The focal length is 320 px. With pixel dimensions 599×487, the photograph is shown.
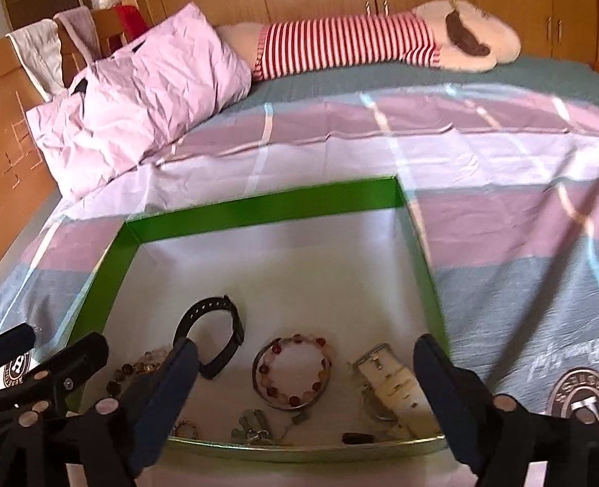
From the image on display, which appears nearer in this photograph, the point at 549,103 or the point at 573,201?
the point at 573,201

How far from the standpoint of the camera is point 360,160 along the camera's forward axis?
1.383ft

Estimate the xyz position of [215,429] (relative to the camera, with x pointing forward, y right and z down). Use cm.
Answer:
(20.1, -6.4, 13.8)

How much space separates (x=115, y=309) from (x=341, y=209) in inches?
9.33

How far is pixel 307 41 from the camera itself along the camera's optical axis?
0.79 metres

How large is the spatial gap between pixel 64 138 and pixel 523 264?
84.1 cm

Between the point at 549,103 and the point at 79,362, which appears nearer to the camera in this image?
the point at 79,362

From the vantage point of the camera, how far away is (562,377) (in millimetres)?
162

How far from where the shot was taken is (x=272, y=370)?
229mm

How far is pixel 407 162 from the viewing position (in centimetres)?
39.6

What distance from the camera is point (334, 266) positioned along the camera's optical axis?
0.957ft

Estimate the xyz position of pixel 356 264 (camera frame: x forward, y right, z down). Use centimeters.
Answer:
(28.8, 5.2, 1.9)

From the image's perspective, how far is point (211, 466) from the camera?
18.0 cm

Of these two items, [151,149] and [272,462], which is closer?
[272,462]

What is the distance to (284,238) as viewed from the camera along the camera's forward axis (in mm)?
304

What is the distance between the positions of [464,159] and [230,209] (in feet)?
1.02

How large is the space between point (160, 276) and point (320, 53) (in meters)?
0.78

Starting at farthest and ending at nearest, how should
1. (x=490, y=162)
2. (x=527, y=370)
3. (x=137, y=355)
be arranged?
(x=490, y=162)
(x=137, y=355)
(x=527, y=370)

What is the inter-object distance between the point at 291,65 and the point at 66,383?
3.041ft

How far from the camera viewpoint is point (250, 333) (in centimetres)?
25.9

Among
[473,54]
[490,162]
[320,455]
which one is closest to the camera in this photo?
[320,455]

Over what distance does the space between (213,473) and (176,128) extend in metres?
0.64

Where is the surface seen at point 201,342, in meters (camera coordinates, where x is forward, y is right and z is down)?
(0.261, -0.087, 0.087)
